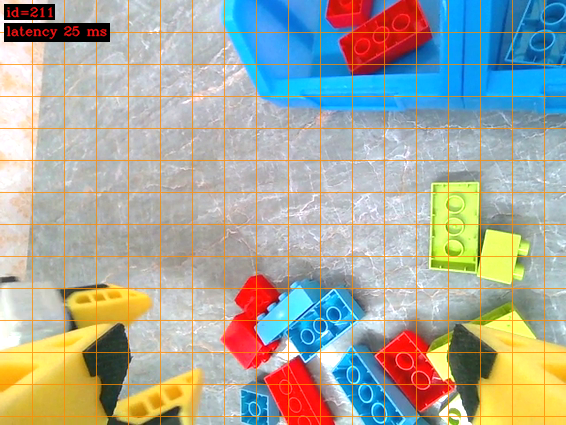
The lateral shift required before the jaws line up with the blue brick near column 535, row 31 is 16 centimetres right.
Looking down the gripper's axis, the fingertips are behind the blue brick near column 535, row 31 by 19 centimetres.
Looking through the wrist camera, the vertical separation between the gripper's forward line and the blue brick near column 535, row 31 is 8 centimetres up.
